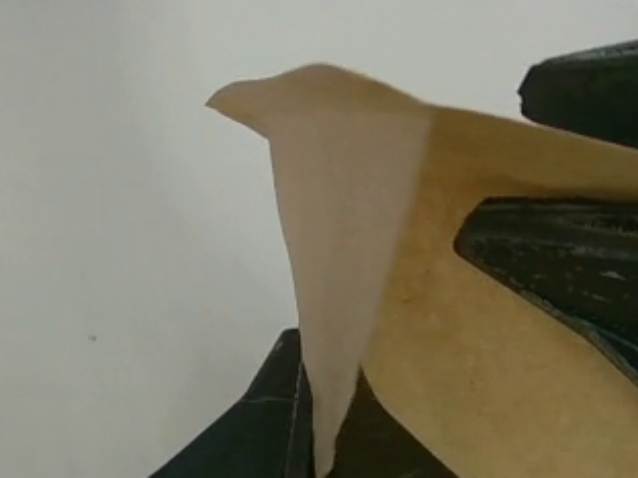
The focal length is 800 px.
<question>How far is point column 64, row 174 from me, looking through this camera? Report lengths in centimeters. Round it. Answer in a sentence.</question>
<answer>From the viewpoint of this photo, point column 64, row 174 is 59 centimeters away.</answer>
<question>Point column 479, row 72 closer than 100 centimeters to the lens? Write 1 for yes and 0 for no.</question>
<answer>1</answer>
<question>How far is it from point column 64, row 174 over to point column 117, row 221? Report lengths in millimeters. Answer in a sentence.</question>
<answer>Point column 64, row 174 and point column 117, row 221 sit about 59 millimeters from each other.</answer>
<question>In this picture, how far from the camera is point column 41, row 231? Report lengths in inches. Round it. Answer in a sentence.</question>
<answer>The range from the camera to point column 41, row 231 is 23 inches.</answer>
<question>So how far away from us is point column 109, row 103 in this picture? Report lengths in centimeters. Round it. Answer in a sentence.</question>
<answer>From the viewpoint of this photo, point column 109, row 103 is 61 centimeters away.</answer>
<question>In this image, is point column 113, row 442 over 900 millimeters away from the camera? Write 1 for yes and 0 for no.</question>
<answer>0</answer>
